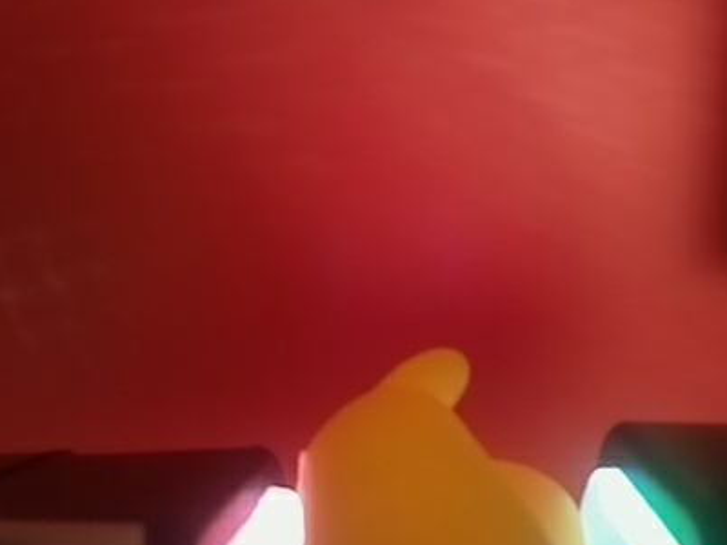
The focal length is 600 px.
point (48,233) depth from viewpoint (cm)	10.8
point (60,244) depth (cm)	10.8
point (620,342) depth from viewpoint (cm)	11.9
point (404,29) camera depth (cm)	10.0
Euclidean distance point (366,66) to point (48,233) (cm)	6.3
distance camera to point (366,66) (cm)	10.2
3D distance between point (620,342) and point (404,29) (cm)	7.5
